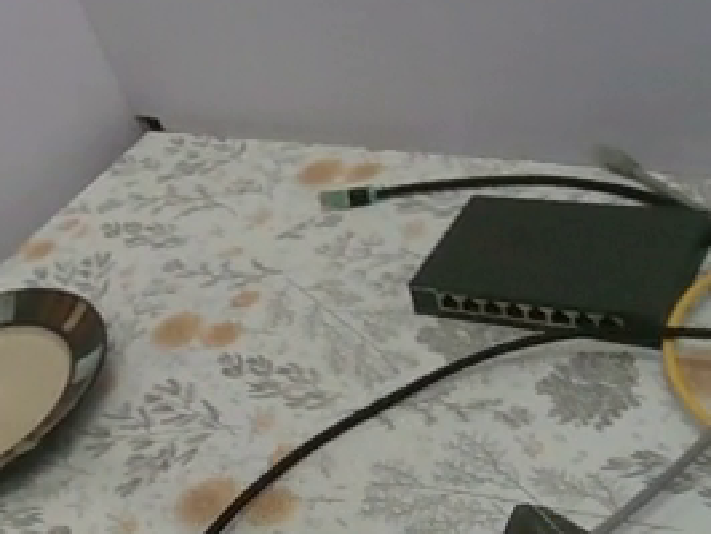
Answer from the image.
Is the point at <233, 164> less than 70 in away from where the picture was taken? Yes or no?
yes
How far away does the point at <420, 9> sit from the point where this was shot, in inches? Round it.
32 in
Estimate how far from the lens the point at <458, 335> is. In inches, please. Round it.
27 in
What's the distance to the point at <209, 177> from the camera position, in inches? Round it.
37 in
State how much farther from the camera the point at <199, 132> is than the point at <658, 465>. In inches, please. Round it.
19 in
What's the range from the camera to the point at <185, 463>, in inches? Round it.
25 in
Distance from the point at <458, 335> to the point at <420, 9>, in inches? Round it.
11 in
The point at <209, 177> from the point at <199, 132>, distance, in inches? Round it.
5 in
